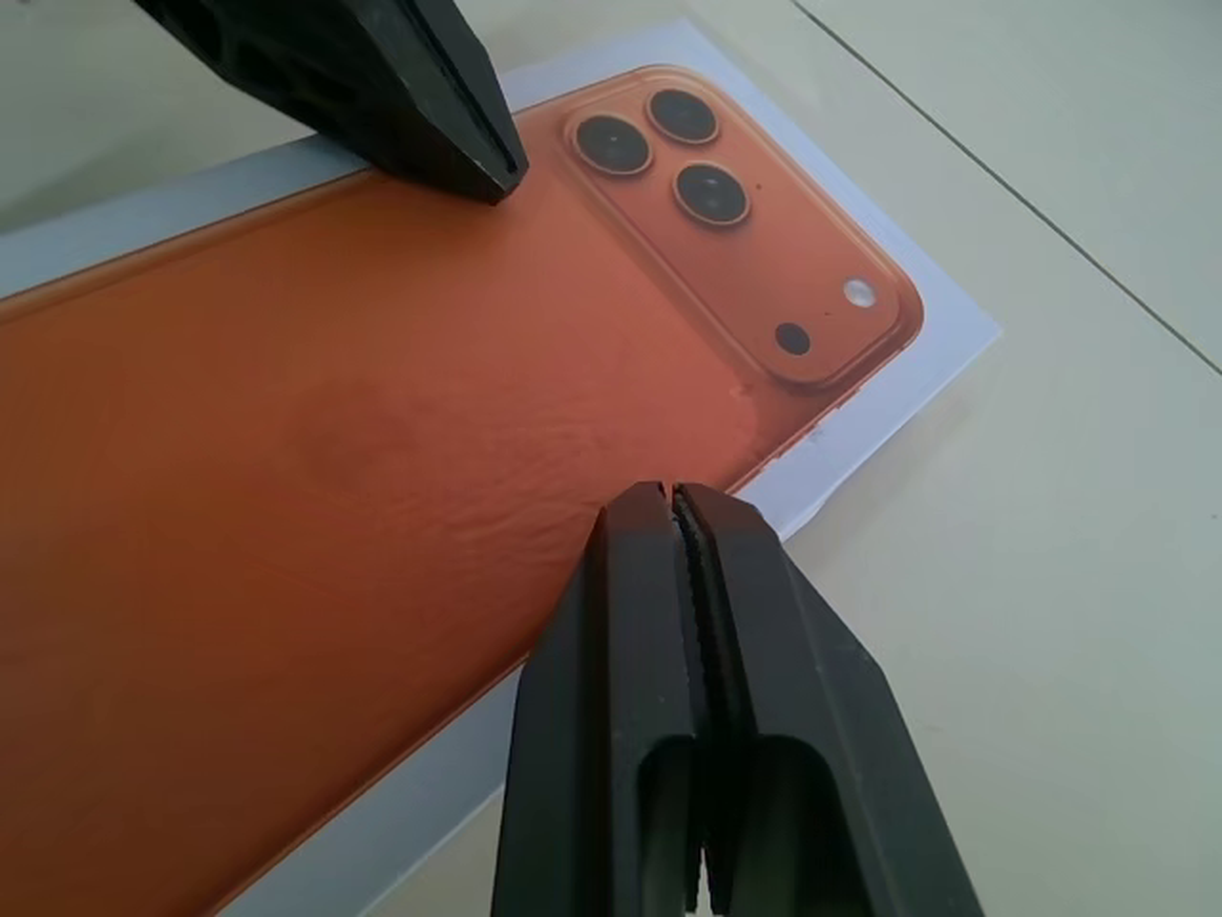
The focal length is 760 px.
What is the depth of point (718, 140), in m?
0.15
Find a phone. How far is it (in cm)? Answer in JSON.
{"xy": [325, 430], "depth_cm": 9.9}
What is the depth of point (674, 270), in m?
0.13
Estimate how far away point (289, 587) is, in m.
0.09
